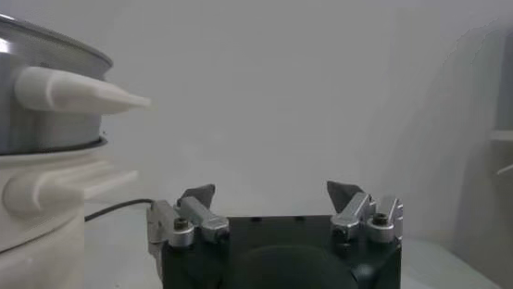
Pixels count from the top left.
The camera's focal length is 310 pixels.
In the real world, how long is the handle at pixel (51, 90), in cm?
8.4 cm
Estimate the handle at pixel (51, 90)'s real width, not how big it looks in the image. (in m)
0.022 m
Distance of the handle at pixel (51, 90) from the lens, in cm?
16.7 cm
